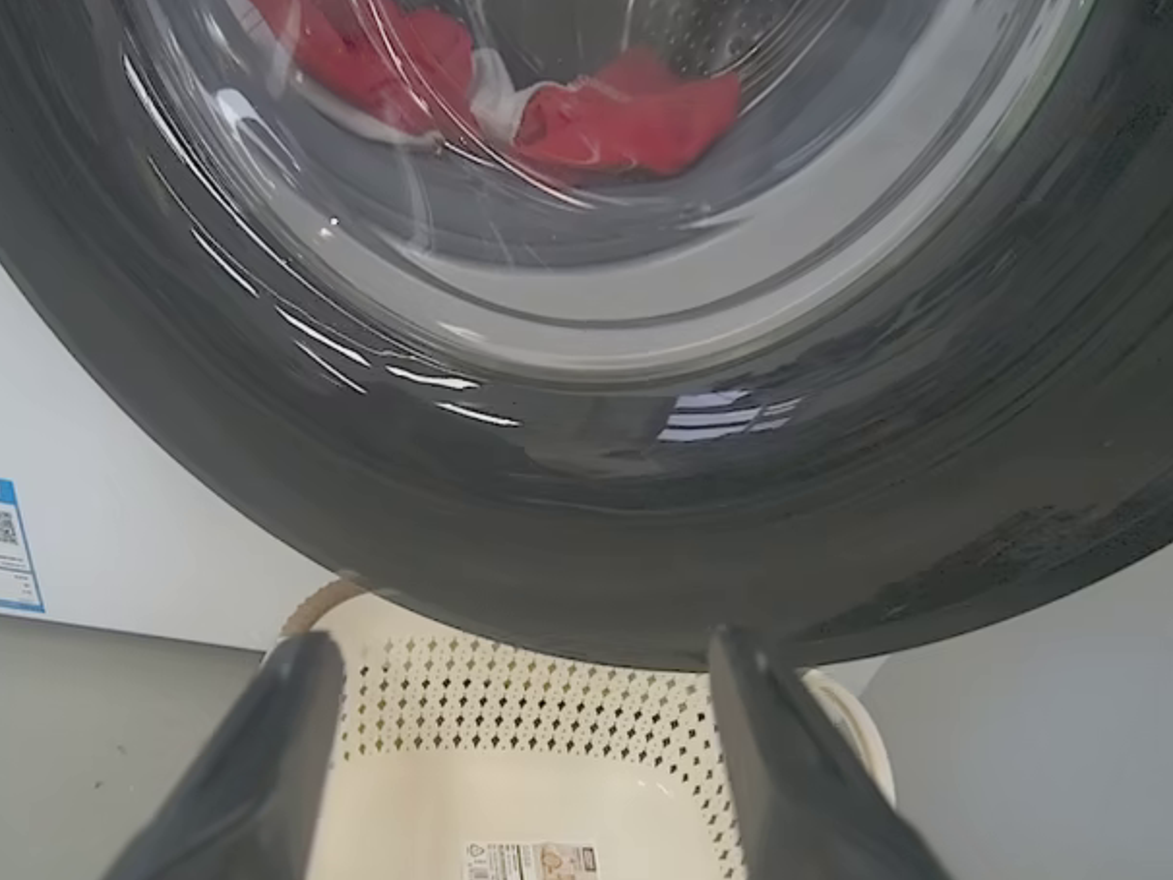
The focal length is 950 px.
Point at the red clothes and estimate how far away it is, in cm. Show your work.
Pixel: (622, 118)
Endpoints: (273, 33), (714, 139)
Apparent span = √((714 − 273)² + (139 − 33)²) = 454 px
Physical span ≈ 19.1 cm
Depth = focal length × physical span / apparent span = 950 × 19.1 / 454 = 40.0 cm
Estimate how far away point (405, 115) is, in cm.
41.6
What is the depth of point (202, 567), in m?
0.537
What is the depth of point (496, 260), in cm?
40.9
